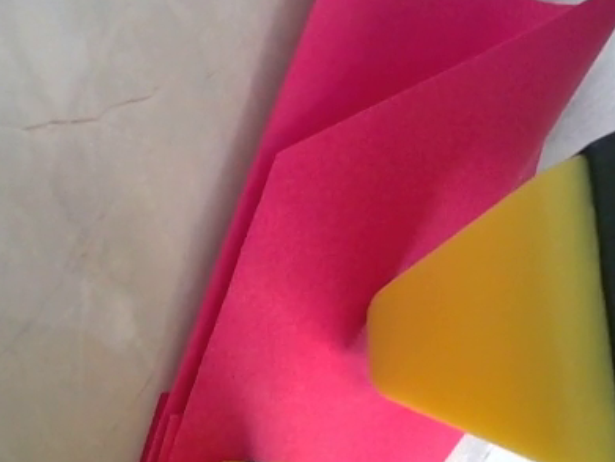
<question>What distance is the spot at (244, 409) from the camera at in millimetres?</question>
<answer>95 millimeters.</answer>
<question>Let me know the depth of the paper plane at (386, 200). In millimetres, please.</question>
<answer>112 millimeters.</answer>
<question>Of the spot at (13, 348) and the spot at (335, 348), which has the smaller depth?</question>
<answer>The spot at (13, 348).</answer>
